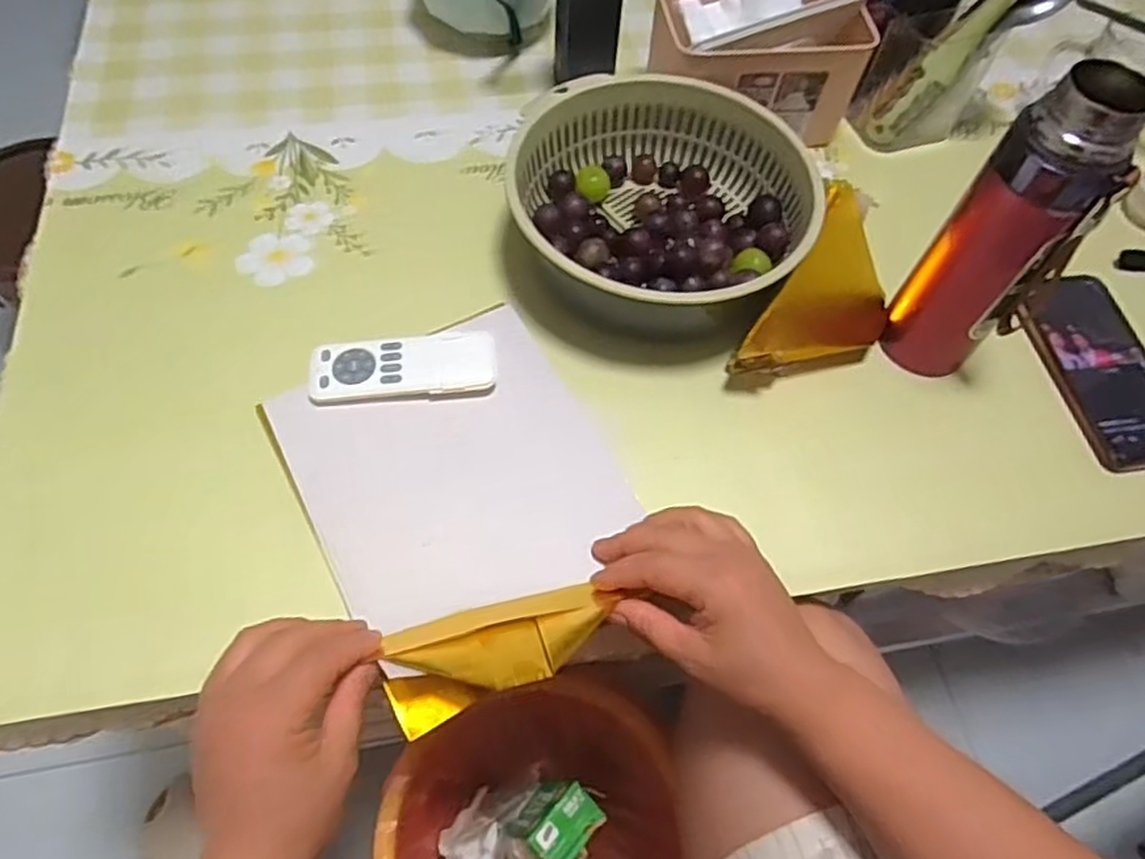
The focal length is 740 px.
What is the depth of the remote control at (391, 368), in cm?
50.8
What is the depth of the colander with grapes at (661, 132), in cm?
56.3
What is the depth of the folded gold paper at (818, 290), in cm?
53.9
